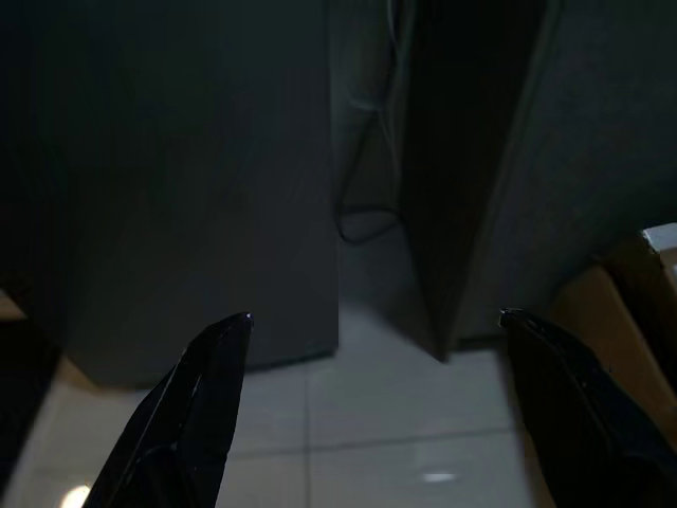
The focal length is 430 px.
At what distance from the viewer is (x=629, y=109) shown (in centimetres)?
50.2

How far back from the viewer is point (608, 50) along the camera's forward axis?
17.78 inches

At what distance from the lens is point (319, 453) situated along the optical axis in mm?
819

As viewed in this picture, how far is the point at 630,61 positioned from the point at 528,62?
0.353 ft

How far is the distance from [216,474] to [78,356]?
843mm

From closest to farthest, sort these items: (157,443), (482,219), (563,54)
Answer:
(157,443) < (563,54) < (482,219)

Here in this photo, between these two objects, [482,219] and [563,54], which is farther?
[482,219]

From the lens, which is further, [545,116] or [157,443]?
[545,116]

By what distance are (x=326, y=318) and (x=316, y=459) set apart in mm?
274

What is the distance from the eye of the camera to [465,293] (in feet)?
2.43

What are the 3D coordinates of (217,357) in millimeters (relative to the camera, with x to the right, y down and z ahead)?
(-25, 23, 89)

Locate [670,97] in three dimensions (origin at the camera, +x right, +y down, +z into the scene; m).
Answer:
(0.391, -0.172, 0.496)

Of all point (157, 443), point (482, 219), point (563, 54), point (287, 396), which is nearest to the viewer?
point (157, 443)

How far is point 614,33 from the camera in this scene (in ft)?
1.44

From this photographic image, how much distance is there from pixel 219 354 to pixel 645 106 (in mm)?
596

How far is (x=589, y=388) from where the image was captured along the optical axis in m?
0.07

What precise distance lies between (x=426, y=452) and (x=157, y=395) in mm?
849

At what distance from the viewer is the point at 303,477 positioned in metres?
0.79

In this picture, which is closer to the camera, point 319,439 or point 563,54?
point 563,54

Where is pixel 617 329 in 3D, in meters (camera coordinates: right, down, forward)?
(0.425, 0.126, 0.638)

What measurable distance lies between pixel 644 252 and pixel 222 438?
2.325ft

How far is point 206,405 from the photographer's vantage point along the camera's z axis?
0.264 feet

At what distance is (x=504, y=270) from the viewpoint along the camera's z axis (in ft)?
2.25
